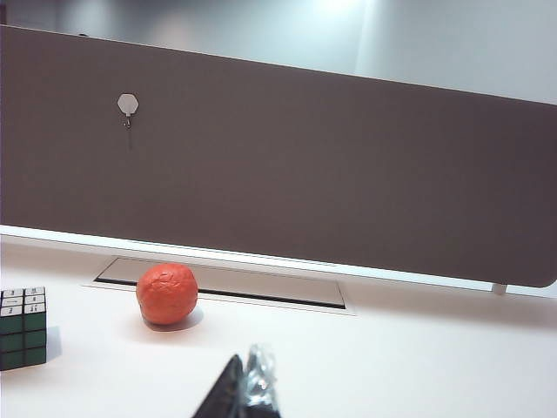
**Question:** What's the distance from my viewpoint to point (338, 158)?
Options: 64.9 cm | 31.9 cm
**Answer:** 64.9 cm

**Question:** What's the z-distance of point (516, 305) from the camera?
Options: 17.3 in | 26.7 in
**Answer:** 26.7 in

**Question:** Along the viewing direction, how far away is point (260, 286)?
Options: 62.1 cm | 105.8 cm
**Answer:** 62.1 cm

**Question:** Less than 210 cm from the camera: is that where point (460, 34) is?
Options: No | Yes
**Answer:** Yes

